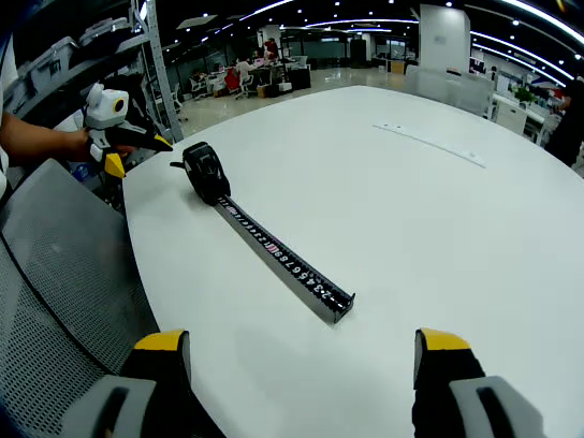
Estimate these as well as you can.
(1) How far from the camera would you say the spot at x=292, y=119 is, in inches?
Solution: Approximately 23.8 inches.
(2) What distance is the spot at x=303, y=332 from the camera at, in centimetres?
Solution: 17.7 centimetres, roughly.
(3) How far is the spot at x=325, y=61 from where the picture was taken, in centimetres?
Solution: It's roughly 522.6 centimetres from the lens.
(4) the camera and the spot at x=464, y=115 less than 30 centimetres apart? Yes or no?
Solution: No
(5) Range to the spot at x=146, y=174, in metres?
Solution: It's about 0.485 metres away.
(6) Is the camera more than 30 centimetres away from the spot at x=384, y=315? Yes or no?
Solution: No
